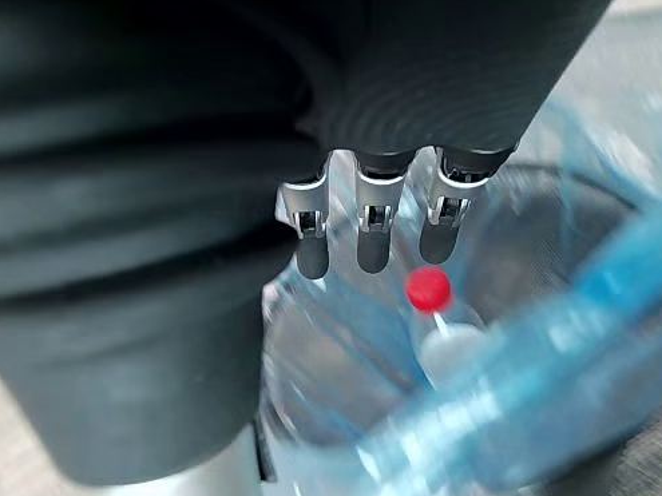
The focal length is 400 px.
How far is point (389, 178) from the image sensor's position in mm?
133

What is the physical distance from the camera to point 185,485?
2.48 inches

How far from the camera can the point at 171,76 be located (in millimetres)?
45

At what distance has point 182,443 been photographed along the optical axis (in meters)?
0.06

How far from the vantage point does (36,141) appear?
4.3cm

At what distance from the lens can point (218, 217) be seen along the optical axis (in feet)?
0.18

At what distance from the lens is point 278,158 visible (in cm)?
5.9

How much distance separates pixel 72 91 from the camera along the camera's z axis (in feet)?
0.14

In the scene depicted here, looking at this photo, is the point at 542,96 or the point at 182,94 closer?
the point at 182,94

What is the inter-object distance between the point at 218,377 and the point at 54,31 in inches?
1.87

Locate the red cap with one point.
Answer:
[427,289]

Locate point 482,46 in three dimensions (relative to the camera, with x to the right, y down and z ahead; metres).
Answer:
(0.021, -0.028, 0.060)

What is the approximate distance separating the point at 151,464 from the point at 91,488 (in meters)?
0.01

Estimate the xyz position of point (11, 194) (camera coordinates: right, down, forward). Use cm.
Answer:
(-3.3, -0.5, 4.4)
